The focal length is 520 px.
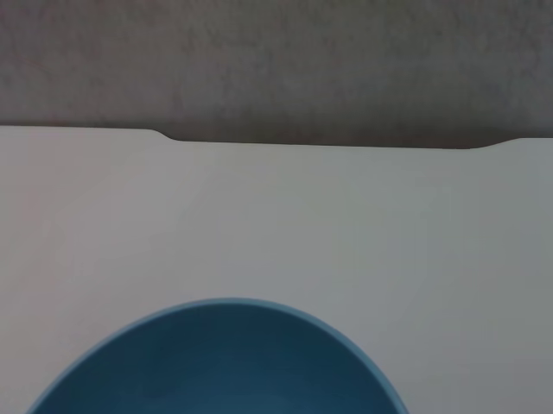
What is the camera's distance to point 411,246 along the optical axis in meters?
0.383

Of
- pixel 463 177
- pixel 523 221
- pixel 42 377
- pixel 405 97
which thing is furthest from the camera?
pixel 405 97

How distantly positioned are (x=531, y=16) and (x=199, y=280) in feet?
1.105

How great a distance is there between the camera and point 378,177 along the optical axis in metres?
0.458

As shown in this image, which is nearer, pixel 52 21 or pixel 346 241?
pixel 346 241

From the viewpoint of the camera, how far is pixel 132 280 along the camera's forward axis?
397 millimetres

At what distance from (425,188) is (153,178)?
0.256 m

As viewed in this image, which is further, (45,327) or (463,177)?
(463,177)

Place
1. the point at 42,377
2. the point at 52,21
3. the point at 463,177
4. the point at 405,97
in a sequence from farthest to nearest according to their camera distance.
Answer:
1. the point at 52,21
2. the point at 405,97
3. the point at 463,177
4. the point at 42,377

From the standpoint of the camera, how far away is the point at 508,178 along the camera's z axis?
1.407ft

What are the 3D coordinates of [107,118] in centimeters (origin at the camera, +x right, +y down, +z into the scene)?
(-21.1, -10.8, 63.5)

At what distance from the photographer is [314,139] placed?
55.3 cm

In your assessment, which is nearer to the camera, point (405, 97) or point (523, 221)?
point (523, 221)

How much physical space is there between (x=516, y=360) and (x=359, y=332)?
0.293 feet

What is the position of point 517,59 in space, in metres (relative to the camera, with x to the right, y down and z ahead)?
(0.199, -0.126, 0.447)

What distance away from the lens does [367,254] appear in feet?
1.258

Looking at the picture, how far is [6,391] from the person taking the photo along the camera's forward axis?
13.05 inches

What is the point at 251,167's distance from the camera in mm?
501

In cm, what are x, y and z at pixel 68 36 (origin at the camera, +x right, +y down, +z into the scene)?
(-23.6, -19.0, 58.4)

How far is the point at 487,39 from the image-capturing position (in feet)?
1.460

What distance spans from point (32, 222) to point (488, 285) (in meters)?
0.389

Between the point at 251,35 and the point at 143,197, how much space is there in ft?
0.615
